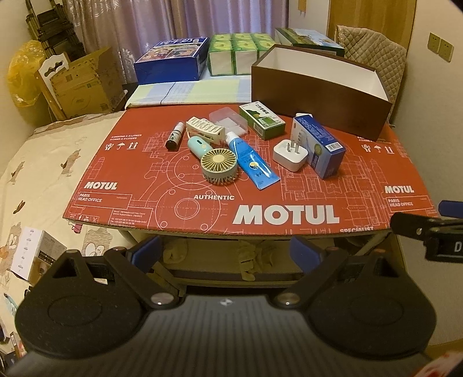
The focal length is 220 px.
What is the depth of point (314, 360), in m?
0.04
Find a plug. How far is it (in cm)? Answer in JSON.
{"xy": [290, 154], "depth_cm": 38.1}
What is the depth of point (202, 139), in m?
0.42
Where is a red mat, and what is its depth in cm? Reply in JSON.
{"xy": [202, 203], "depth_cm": 35.7}
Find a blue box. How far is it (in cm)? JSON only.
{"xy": [318, 146], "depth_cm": 35.1}
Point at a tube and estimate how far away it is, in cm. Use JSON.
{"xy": [250, 159], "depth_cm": 40.2}
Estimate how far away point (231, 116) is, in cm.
47.4
